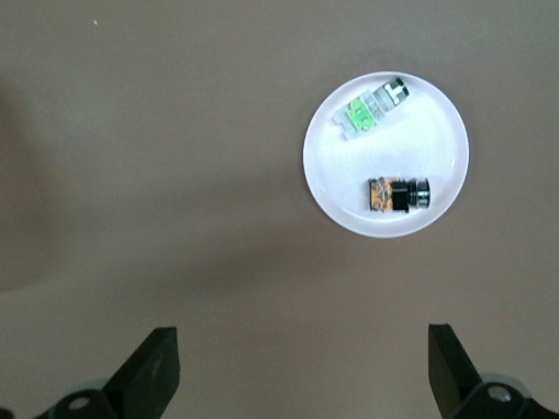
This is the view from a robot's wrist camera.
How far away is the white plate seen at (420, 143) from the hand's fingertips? 35.4 cm
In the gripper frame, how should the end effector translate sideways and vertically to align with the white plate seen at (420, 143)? right: 11.5 cm / up: 6.2 cm
